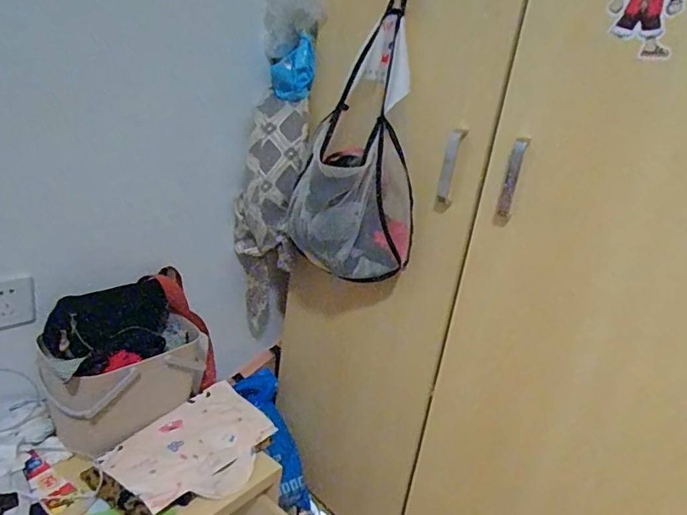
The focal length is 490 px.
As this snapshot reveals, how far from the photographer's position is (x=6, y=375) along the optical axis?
2.654 ft

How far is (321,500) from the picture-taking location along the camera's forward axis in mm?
1281

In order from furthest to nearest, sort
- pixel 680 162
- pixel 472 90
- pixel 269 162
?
1. pixel 269 162
2. pixel 472 90
3. pixel 680 162

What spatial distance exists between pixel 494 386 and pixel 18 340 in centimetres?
87.1

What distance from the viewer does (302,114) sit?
1042 millimetres

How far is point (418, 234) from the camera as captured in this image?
37.08 inches

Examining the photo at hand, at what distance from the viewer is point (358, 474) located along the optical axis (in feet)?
4.034

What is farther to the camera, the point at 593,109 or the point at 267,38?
the point at 267,38

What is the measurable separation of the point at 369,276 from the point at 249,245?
1.085ft

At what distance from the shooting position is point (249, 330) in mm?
1262

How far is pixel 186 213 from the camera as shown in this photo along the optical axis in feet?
3.594

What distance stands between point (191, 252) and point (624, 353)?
2.915ft

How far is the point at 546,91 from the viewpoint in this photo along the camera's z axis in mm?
795

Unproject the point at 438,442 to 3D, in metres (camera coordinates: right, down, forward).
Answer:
(0.196, 0.387, 1.047)

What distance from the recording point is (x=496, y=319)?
3.020ft

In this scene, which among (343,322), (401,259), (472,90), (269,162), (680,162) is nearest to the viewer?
(680,162)

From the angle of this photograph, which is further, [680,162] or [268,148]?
[268,148]

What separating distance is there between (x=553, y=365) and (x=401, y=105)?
1.732ft

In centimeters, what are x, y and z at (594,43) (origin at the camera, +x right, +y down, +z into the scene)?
(36.4, -31.3, 75.0)

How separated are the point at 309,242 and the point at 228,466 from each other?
424 millimetres

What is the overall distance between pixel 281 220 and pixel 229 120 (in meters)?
0.246

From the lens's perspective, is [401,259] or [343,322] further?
[343,322]

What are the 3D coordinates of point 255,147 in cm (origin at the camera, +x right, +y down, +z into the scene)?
(-19.1, -23.7, 104.5)
